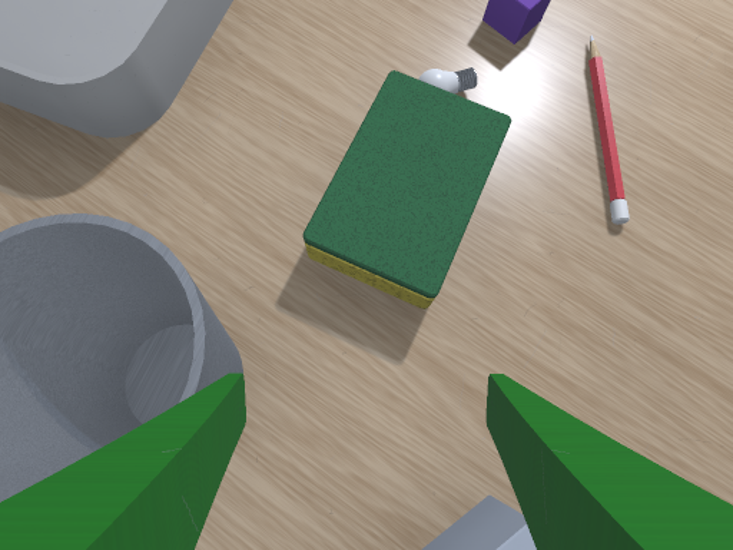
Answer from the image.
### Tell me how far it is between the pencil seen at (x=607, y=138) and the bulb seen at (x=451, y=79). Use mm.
97 millimeters

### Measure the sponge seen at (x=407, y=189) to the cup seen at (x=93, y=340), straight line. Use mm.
158 millimeters

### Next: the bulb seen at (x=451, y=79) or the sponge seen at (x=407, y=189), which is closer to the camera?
the sponge

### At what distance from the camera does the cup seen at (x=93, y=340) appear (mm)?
200 millimeters

